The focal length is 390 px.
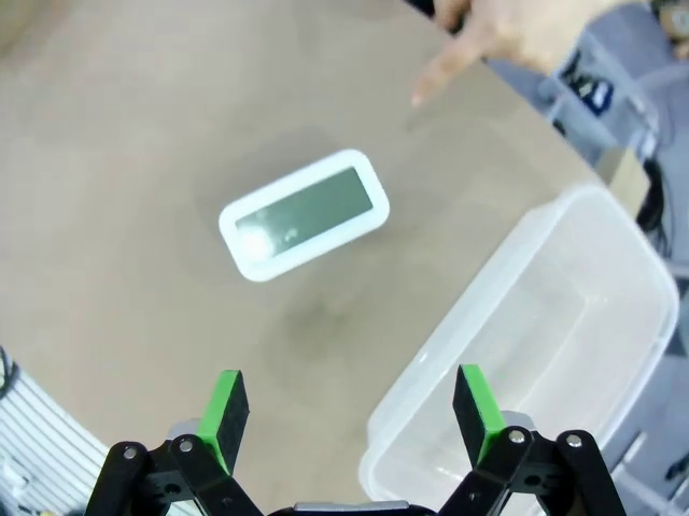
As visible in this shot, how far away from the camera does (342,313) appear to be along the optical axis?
37.1 cm

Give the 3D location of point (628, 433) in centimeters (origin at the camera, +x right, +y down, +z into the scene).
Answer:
(143.0, 85.1, 147.5)

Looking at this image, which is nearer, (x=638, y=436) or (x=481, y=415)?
(x=481, y=415)

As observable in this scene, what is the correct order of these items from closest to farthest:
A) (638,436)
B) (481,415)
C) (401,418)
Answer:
(481,415) < (401,418) < (638,436)

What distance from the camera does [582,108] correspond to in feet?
3.87

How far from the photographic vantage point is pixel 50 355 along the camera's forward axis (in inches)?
13.55

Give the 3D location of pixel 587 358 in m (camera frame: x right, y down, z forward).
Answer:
(0.280, 0.108, 0.384)

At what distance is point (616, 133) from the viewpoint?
1.27 metres

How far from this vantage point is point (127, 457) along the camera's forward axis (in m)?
0.08

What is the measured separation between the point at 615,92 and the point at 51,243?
1.88 meters

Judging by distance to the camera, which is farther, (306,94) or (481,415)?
(306,94)

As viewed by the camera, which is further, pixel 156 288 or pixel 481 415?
pixel 156 288

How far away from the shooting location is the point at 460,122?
36.9cm

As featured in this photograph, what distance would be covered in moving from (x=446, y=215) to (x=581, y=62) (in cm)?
152.9

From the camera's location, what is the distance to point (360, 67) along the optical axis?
35.7 centimetres

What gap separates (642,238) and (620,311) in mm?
116

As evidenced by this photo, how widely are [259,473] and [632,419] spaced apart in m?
1.96

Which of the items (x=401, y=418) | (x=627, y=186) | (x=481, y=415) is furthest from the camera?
(x=627, y=186)

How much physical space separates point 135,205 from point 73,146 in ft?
0.35

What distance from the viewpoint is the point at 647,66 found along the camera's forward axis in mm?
1333

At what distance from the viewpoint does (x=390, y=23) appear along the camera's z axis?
0.36 metres

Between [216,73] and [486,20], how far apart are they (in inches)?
10.08

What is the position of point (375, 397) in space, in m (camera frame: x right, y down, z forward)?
(0.031, 0.133, 0.380)
